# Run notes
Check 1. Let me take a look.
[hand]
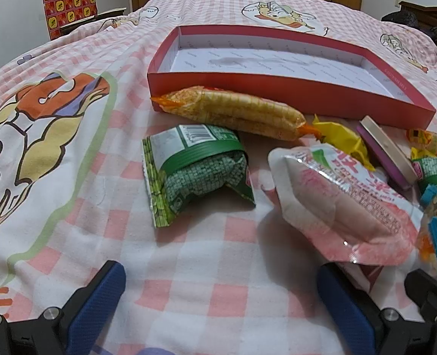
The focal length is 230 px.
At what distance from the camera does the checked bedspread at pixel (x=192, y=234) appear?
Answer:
108 mm
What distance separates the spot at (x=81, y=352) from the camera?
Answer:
52 mm
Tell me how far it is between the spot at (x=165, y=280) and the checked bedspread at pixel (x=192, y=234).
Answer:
26 mm
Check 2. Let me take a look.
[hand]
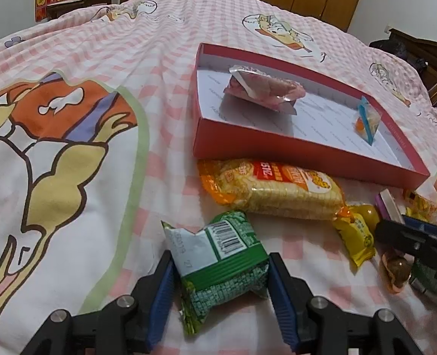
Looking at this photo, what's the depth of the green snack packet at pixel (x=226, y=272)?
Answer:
96 mm
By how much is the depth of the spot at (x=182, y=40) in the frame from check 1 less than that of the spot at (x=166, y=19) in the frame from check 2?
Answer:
201 mm
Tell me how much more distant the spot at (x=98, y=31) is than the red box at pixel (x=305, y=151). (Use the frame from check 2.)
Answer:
163 mm
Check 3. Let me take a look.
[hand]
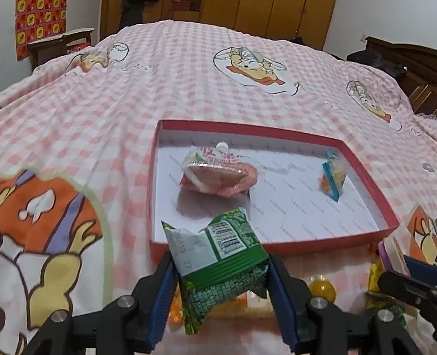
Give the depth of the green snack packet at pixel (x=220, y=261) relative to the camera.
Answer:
96 mm
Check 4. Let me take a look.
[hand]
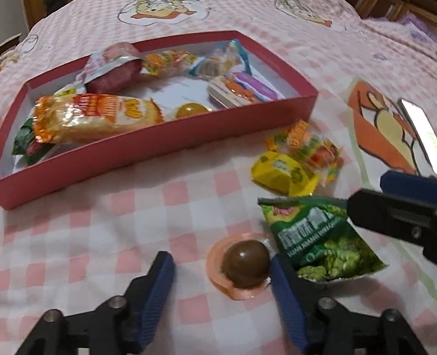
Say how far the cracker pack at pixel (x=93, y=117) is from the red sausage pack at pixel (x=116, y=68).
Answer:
82 mm
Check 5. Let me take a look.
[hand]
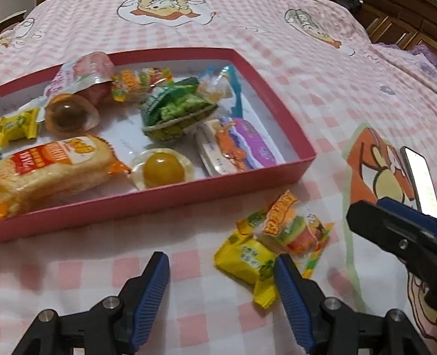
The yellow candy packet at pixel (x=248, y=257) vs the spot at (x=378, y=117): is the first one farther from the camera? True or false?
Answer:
false
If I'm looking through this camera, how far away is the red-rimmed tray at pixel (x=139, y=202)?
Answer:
120 mm
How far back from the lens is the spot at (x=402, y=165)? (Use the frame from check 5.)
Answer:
239 mm
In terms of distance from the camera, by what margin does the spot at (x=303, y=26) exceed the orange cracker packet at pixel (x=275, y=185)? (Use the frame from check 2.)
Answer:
609 mm
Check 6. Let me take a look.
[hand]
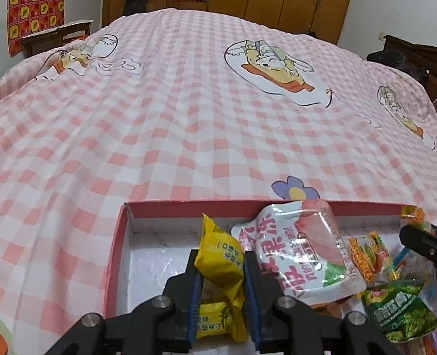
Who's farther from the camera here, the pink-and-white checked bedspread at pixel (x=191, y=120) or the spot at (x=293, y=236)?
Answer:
the pink-and-white checked bedspread at pixel (x=191, y=120)
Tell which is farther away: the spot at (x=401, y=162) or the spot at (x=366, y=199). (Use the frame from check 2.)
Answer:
the spot at (x=401, y=162)
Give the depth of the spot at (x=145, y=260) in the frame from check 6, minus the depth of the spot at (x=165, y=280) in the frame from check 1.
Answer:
45 mm
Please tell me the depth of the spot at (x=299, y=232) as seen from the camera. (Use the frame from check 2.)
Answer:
147 mm
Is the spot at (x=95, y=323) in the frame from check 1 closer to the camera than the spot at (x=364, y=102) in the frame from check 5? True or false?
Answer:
true
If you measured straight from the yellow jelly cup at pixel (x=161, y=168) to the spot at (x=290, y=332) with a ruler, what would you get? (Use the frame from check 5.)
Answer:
126 mm
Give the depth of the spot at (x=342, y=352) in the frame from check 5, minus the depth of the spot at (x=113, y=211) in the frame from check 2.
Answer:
-76 mm
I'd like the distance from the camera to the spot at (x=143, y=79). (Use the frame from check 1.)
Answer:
210 mm
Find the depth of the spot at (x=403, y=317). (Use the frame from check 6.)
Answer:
102 mm
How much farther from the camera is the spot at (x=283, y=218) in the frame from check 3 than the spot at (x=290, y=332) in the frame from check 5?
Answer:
125 mm
